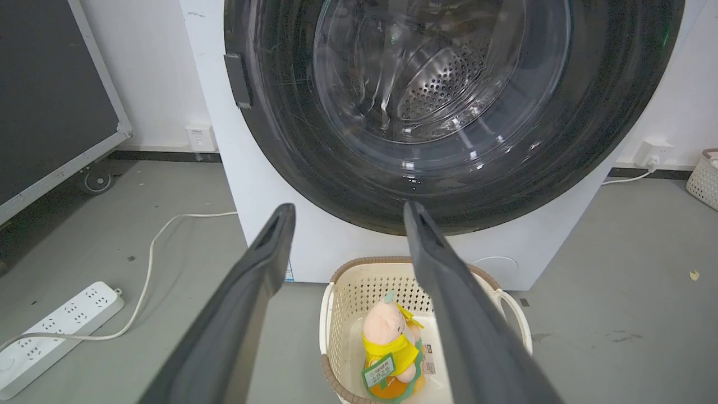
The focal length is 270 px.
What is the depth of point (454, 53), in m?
0.36
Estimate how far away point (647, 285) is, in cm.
63.2
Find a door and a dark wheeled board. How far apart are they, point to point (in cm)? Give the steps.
Door: pixel (291, 141), depth ~ 35.9 cm
Dark wheeled board: pixel (51, 101), depth ~ 68.3 cm
Offset across the image ~ 75.1 cm
Depth offset = 68.3 - 35.9 = 32.4 cm
Straight-line distance = sqrt(offset across the image**2 + depth offset**2) = sqrt(75.1**2 + 32.4**2) = 81.8 cm
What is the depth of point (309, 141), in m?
0.37
